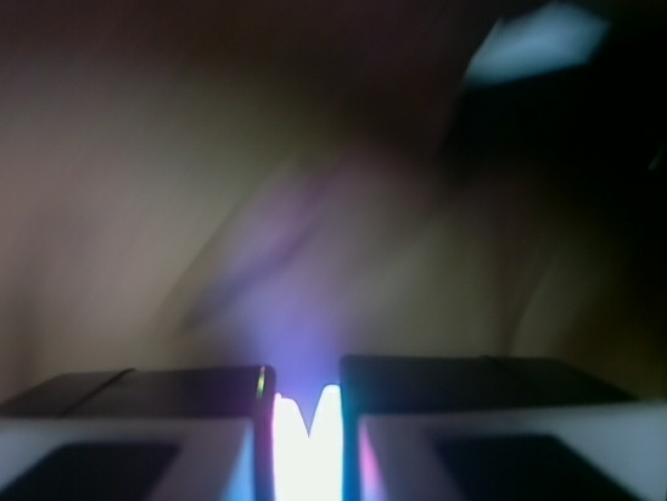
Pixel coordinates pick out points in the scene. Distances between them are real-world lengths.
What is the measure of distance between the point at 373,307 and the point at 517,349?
0.092 feet

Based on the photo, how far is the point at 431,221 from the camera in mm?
73

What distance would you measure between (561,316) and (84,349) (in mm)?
85

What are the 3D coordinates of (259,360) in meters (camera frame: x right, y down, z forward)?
(-0.012, 0.019, 0.068)

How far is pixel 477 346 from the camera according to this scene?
0.074 metres

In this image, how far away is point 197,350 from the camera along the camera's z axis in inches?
2.58

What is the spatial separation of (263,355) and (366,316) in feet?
0.063

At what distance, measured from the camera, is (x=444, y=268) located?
0.074 m

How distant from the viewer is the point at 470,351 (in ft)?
0.241

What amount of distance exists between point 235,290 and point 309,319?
0.045 feet

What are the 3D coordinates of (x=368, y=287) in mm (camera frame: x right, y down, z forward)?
(6, 6, 71)

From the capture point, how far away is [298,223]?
0.228 feet

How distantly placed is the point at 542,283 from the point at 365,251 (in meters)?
0.033

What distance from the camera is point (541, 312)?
7.6 cm

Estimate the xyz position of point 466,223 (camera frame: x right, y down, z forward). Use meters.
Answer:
(0.024, -0.005, 0.074)

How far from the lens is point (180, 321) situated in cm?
6.5

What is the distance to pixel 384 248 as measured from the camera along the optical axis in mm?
72
